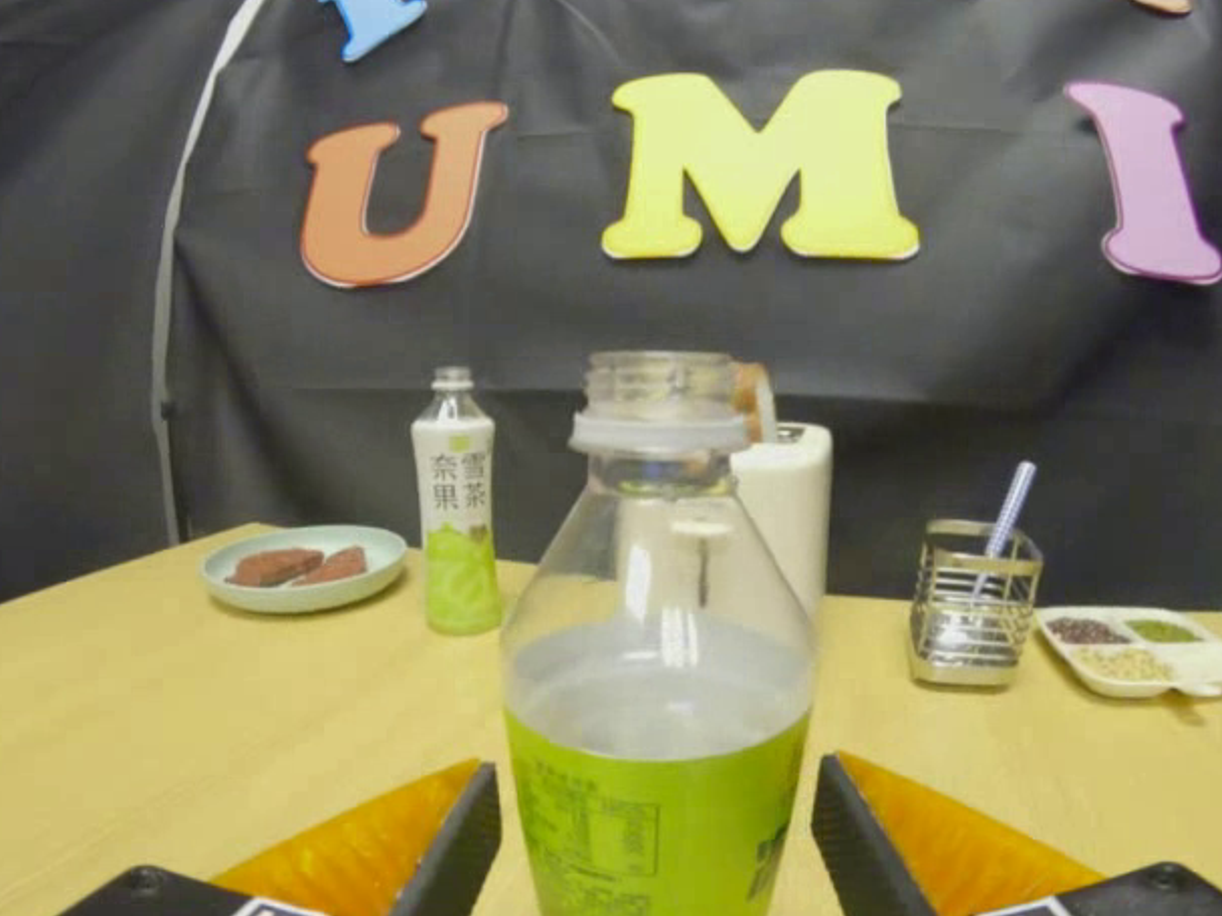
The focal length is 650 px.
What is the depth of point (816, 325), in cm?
61.5
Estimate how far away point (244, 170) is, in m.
0.713
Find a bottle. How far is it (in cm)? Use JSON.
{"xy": [659, 645], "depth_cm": 11.1}
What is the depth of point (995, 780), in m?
0.278
